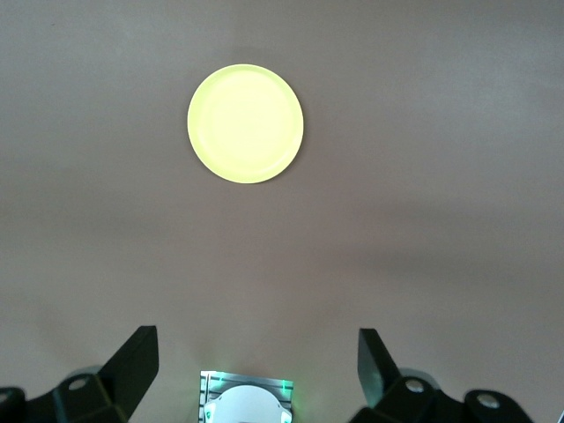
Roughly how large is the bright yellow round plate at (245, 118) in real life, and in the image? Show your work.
Physical size ≈ 18.5 cm
Edges: (245, 64), (245, 182)
Size in the image = 182 - 64 = 118 px
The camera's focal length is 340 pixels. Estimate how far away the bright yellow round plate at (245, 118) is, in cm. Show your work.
Distance from the camera = focal length * physical size / size in the image = 340 * 18.5 / 118 = 53.3 cm
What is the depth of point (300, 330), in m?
0.67
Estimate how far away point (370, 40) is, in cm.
51.7
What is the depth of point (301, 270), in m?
0.63
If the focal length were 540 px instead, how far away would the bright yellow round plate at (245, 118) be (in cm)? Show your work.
Distance from the camera = focal length * physical size / size in the image = 540 * 18.5 / 118 = 84.7 cm
